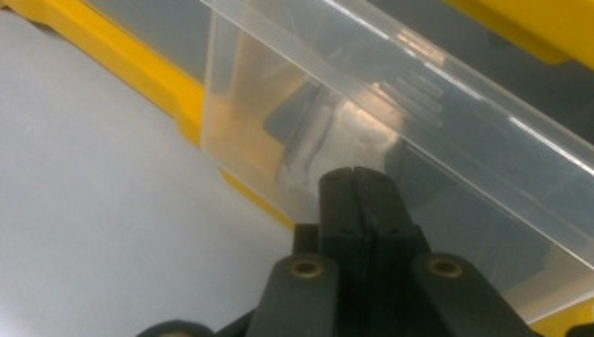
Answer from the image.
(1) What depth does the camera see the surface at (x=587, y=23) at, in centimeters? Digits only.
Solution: 7.7
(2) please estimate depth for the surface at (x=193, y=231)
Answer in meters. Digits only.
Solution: 0.156
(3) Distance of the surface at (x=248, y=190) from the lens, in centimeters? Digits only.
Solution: 16.5
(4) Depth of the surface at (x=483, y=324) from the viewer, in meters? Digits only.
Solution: 0.056
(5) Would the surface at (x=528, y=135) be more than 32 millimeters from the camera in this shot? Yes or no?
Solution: Yes.
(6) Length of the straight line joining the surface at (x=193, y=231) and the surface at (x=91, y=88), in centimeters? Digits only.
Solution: 8.4
